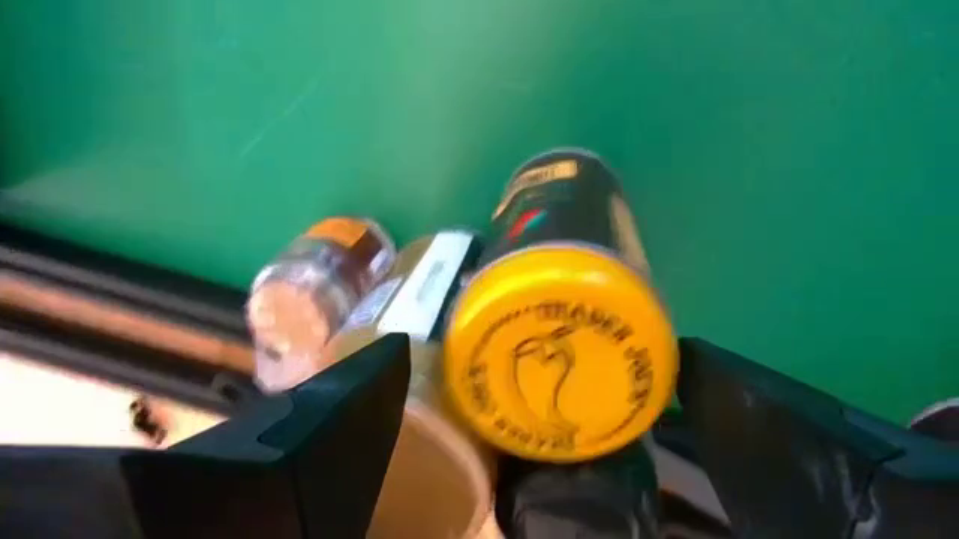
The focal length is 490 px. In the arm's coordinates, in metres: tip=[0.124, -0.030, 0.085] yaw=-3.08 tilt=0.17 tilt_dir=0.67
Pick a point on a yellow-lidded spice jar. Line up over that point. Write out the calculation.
Yellow-lidded spice jar: at (562, 337)
Spot straight below the gripper: (528, 359)
Offset right in the image ~ 0.007 m
Offset up in the image ~ 0.012 m
Image right, in the arm's axes = (cos(yaw), sin(yaw)) = (cos(-3.08), sin(-3.08)) = (-0.998, -0.062)
Image up, in the arm's axes = (-sin(yaw), cos(yaw)) = (0.062, -0.998)
Move = offset right * image right + offset up * image up = 0.007 * (-0.998, -0.062) + 0.012 * (0.062, -0.998) = (-0.006, -0.012) m
Goal = tip + move = (0.124, -0.030) + (-0.006, -0.012) = (0.118, -0.042) m
Distance to move = sqrt((-0.006)**2 + (-0.012)**2) = 0.013 m
Lined up already (within 0.02 m)? 0.013 < 0.02, so yes
